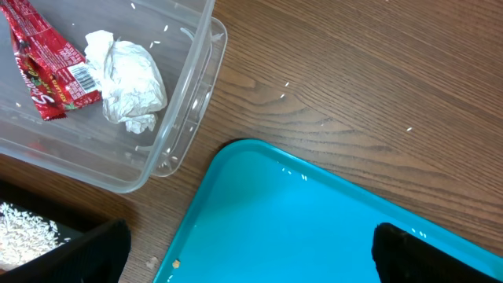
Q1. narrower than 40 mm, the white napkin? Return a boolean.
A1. false

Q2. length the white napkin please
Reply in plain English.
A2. Measured along its longest side, the white napkin is about 103 mm.

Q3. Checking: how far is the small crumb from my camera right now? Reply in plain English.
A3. The camera's distance to the small crumb comes out to 303 mm.

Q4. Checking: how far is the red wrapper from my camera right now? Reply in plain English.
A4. The photo places the red wrapper at a depth of 233 mm.

